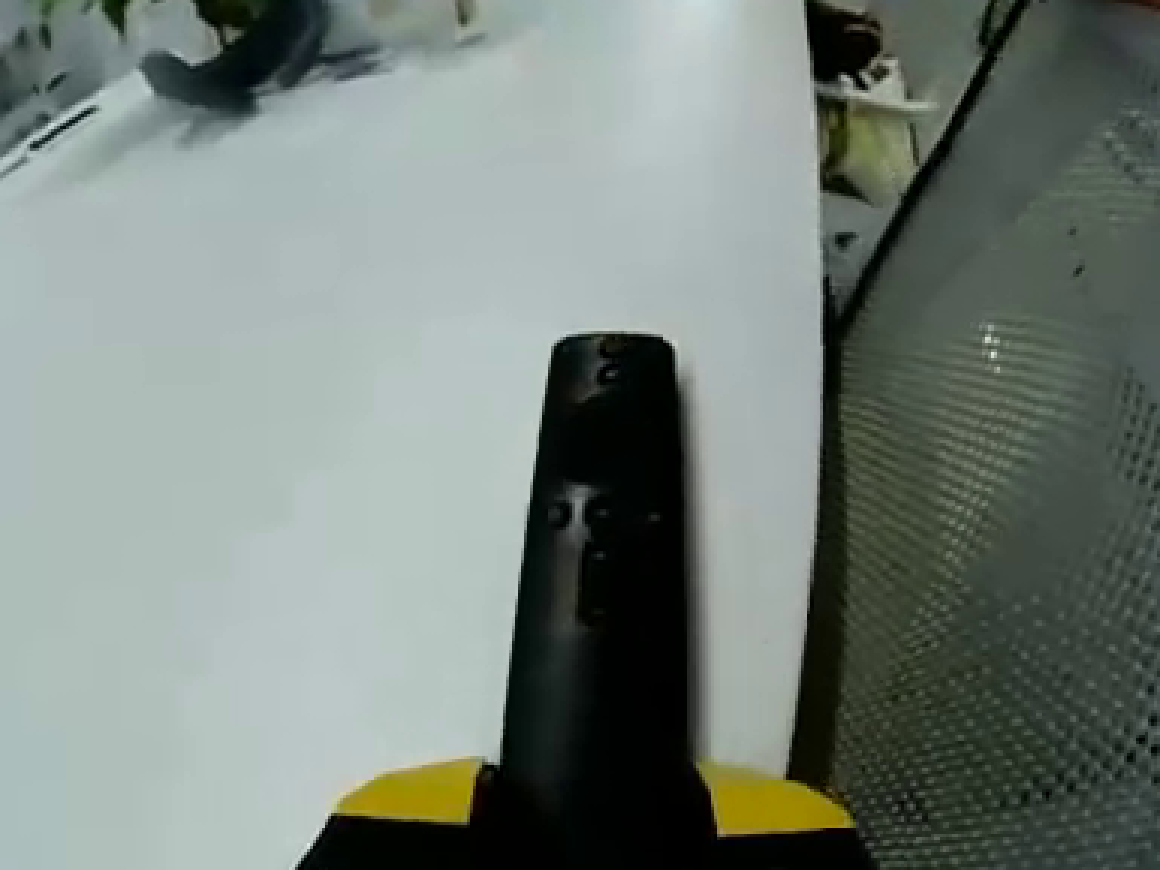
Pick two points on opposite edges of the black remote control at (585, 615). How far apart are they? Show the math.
Actual size ≈ 3.7 cm
Edges: (516, 615), (688, 615)
Size in the image = 688 - 516 = 172 px
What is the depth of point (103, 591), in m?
0.15
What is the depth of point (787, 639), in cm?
14.1
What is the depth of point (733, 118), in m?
0.35
